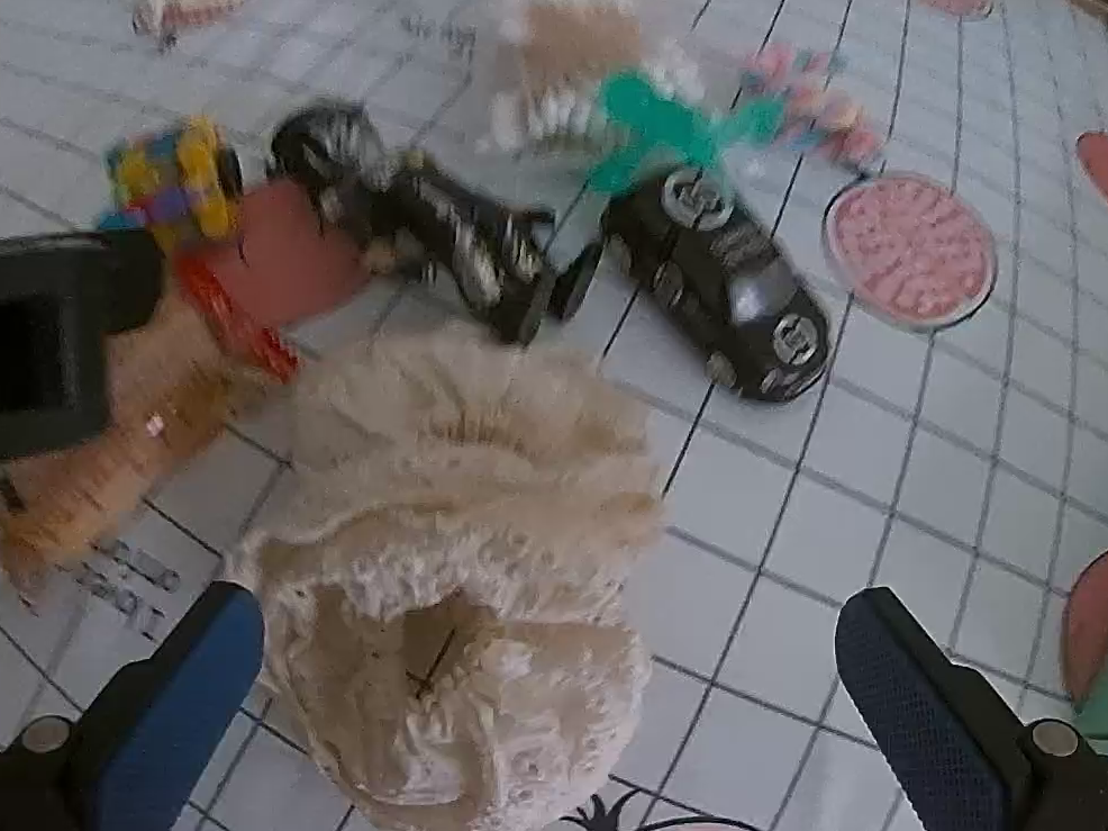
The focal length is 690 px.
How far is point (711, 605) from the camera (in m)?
0.155
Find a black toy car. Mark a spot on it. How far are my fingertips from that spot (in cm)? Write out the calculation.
Where the fingertips would meet: at (550, 565), depth: about 12.9 cm
Black toy car: at (678, 229), depth: about 17.0 cm
Forward = object depth - fingertip depth = 17.0 - 12.9 = 4.1 cm
Right of the fingertips: about 3.3 cm
Down from the fingertips: about -7.3 cm
Total distance = sqrt(forward^2 + right^2 + down^2) = sqrt(4.1^2 + 3.3^2 + (-7.3)^2) = 9.0 cm
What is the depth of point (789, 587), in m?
0.156
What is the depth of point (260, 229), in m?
0.191
